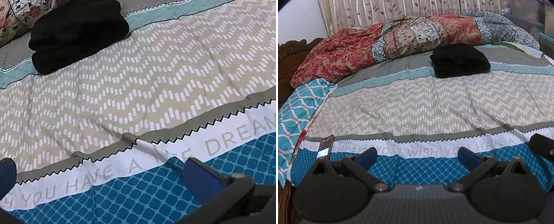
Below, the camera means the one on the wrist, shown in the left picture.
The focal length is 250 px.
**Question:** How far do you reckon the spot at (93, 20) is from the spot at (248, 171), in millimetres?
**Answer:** 390 mm

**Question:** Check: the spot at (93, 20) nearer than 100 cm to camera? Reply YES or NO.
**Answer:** YES

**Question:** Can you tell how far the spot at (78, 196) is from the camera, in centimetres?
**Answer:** 26.9 cm

